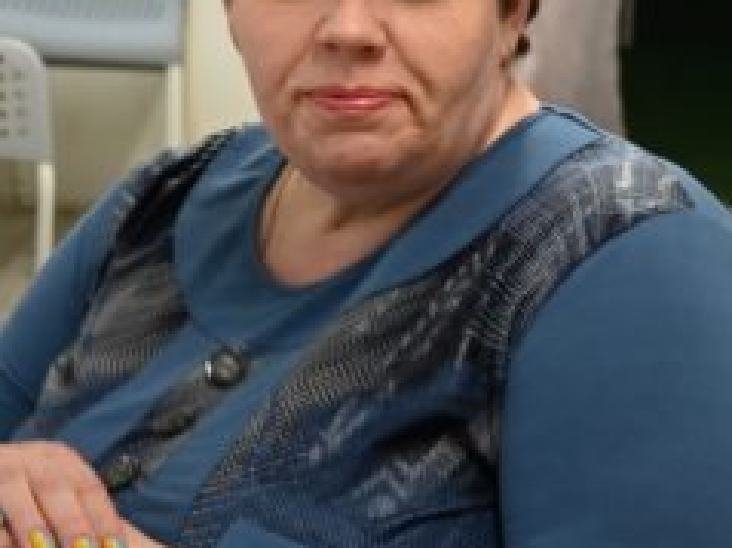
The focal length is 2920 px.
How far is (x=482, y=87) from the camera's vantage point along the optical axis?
1927mm

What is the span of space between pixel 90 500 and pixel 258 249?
0.27 metres

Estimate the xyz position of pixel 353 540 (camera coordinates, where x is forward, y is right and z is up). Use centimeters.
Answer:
(178, -1, -16)

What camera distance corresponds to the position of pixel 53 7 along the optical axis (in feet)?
19.3

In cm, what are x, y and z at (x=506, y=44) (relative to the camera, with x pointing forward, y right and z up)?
(196, 9, 15)

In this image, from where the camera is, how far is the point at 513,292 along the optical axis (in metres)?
1.81

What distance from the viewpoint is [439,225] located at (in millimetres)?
1874

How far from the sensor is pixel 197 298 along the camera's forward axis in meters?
1.96

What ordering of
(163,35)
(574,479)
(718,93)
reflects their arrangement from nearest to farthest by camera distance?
(574,479) < (163,35) < (718,93)

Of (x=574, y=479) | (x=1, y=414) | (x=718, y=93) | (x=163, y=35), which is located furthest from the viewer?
(x=718, y=93)

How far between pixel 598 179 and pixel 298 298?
21 centimetres

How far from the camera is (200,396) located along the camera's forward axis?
1.89 meters

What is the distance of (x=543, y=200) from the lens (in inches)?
72.7

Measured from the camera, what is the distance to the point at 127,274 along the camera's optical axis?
2.02 metres

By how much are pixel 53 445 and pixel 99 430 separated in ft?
0.35

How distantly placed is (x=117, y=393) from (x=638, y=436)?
0.39 meters

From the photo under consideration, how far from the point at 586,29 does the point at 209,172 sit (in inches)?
173

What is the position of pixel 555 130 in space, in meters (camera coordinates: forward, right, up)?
(1.93, 0.13, 0.09)

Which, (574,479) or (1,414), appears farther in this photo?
(1,414)

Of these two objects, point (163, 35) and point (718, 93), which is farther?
point (718, 93)

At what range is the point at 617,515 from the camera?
5.66ft

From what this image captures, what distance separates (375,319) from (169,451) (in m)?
0.16

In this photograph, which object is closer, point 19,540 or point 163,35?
point 19,540
